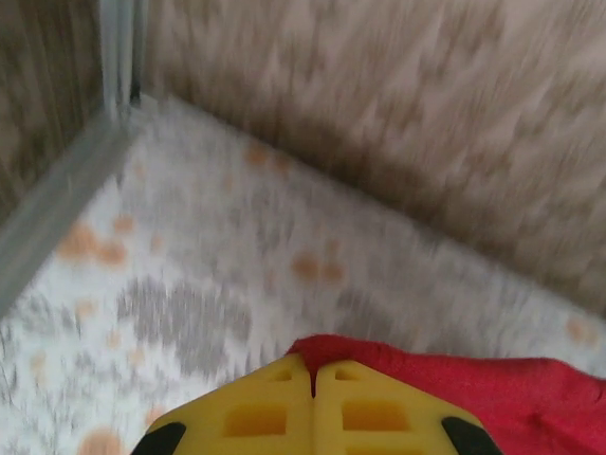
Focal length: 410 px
quick q: the spot at <132, 42> farther from cam than the spot at <439, 256>? Yes or no?
No.

The spot at <537, 117> is it farther from camera than the spot at <527, 234>? Yes or no?
No.

Say the depth of the spot at <242, 96>. Give it in m.
0.58

What's the distance from my viewpoint to the spot at <361, 125>, in m?
0.57

need distance the spot at <123, 196> to the spot at <439, 256>
Give it in m.
0.47

From where this photo was taken, how far away is the spot at <123, 196>, in m?
0.51

